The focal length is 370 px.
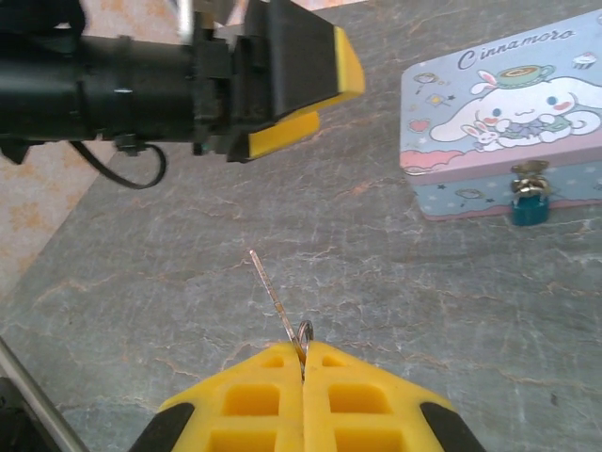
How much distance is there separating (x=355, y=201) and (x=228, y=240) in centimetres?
16.1

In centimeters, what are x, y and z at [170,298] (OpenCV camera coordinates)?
(-15.9, 9.0, 43.5)

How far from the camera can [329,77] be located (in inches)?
7.37

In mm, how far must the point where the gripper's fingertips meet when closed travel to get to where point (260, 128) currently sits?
131

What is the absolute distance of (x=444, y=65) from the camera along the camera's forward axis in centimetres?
32.0

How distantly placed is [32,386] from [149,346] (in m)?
0.195

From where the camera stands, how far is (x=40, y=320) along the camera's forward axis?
0.534 meters

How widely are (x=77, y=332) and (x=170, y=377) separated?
0.635 feet

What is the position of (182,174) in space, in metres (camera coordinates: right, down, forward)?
(-0.188, -0.074, 0.561)

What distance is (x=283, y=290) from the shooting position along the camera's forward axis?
14.52 inches

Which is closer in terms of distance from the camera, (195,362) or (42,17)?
(42,17)

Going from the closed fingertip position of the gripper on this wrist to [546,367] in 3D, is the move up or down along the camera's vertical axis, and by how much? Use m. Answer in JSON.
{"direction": "down", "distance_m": 0.061}

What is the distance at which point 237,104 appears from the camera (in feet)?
0.587

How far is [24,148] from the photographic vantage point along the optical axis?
20.5 centimetres

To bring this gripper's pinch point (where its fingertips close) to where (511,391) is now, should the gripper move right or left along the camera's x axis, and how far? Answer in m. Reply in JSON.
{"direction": "right", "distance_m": 0.138}

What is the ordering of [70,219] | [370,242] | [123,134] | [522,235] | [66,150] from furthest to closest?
[66,150]
[70,219]
[370,242]
[522,235]
[123,134]

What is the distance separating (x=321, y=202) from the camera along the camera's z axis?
406 mm

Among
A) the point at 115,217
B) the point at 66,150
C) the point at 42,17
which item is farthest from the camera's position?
the point at 66,150

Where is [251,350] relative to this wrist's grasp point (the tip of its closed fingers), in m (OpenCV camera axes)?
(-0.051, 0.087, 0.257)

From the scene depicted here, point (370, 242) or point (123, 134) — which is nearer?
point (123, 134)

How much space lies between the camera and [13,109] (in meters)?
0.179

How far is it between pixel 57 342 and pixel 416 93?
1.764 feet

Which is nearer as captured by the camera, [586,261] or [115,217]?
[586,261]

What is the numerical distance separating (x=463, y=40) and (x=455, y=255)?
0.283 m

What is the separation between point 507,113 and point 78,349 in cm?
53.6

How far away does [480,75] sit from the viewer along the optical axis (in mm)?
296

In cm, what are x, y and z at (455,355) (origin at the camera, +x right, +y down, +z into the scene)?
(11.2, 9.8, 27.0)
